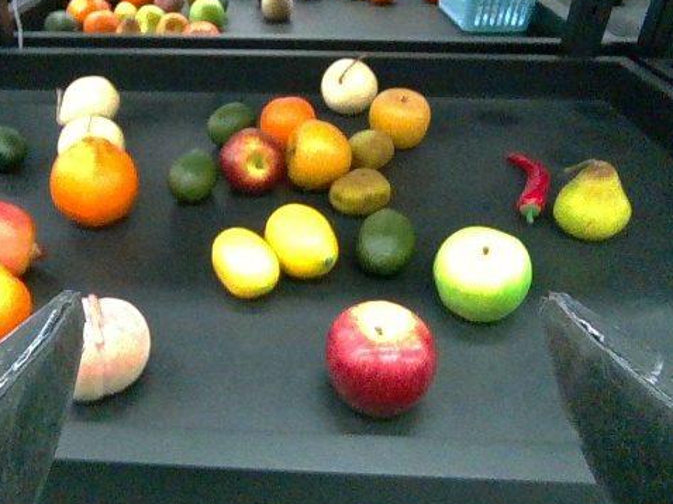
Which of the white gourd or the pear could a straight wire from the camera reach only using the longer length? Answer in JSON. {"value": "the pear"}
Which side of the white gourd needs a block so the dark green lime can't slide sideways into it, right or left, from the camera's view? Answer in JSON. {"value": "right"}
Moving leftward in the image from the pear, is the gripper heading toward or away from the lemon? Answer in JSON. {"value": "toward"}
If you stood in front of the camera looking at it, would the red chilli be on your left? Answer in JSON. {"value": "yes"}
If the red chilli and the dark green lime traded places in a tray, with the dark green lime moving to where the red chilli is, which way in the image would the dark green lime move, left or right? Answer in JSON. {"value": "right"}
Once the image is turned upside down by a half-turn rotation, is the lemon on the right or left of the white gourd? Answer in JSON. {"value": "left"}
